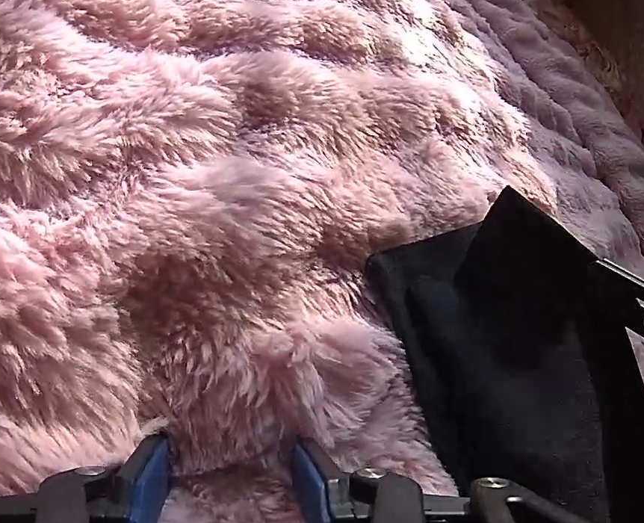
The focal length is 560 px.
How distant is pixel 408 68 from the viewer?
0.380 meters

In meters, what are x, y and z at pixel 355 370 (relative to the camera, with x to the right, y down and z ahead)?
(0.012, 0.038, 0.192)

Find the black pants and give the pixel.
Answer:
(512,372)

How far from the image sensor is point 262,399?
0.167m

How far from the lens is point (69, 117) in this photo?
16.5 centimetres

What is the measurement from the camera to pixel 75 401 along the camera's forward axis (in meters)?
0.135

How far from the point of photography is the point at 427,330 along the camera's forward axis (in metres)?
0.218

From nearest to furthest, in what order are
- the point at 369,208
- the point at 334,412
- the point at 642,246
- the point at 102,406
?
1. the point at 102,406
2. the point at 334,412
3. the point at 369,208
4. the point at 642,246

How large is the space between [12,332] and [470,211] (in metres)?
0.228

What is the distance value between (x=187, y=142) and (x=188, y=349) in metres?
0.077

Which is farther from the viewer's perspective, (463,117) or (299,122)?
(463,117)

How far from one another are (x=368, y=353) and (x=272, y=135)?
3.82 inches

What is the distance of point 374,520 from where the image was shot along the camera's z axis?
0.085m

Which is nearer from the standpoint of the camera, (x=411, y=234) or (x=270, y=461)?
(x=270, y=461)

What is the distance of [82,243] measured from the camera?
0.494 feet

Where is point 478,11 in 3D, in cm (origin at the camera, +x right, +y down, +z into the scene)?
(28.4, -43.5, 87.5)

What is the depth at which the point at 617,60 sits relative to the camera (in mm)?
1674

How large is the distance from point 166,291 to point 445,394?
115 millimetres

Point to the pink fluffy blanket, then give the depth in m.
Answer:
(4, 155), 0.144 m
